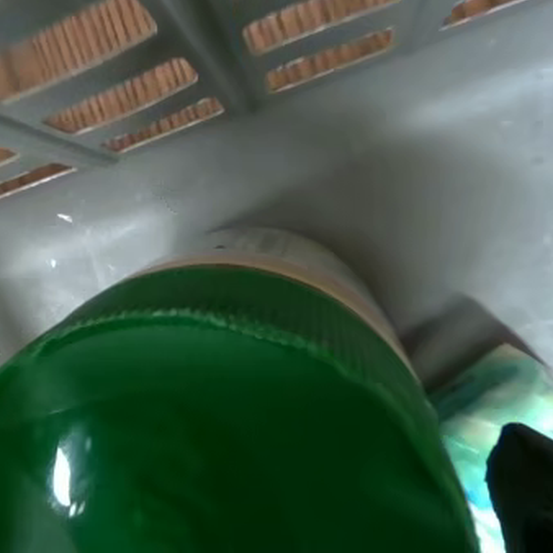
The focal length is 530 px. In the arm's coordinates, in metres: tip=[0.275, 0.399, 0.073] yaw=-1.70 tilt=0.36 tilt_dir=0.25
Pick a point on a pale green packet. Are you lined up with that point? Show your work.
Pale green packet: at (508, 391)
Going straight down, the gripper lands at: (252, 364)
Offset right in the image ≈ 0.062 m
Offset up in the image ≈ 0.000 m
Image right, in the arm's axes = (cos(yaw), sin(yaw)) = (cos(-1.70), sin(-1.70)) = (-0.129, -0.992)
Image up, in the arm's axes = (-sin(yaw), cos(yaw)) = (0.992, -0.129)
Move = offset right · image right + offset up · image up = 0.062 · (-0.129, -0.992) + 0.000 · (0.992, -0.129) = (-0.008, -0.062) m
New position = tip + move = (0.275, 0.399) + (-0.008, -0.062) = (0.267, 0.337) m
Length of the move = √((-0.008)² + (-0.062)²) = 0.063 m
Lined up (within 0.02 m)? 0.063 ≥ 0.02, so no
